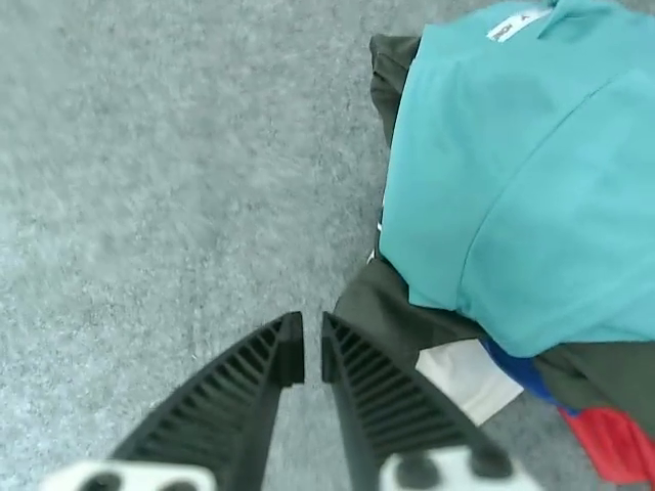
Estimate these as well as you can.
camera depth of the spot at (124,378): 11.4 in.
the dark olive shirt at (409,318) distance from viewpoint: 10.0 in.
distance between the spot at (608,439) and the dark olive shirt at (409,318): 5.1 in.
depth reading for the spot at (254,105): 12.7 in.
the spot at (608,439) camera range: 10.0 in.
